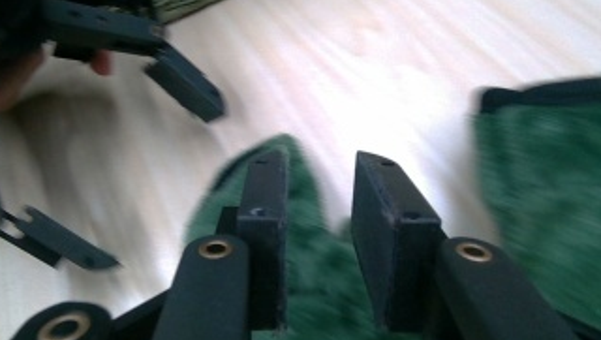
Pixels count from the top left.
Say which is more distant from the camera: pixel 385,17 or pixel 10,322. pixel 385,17
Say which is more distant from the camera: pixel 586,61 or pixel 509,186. pixel 586,61
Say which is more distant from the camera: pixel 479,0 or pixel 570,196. pixel 479,0
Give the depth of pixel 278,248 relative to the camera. 2.9 inches
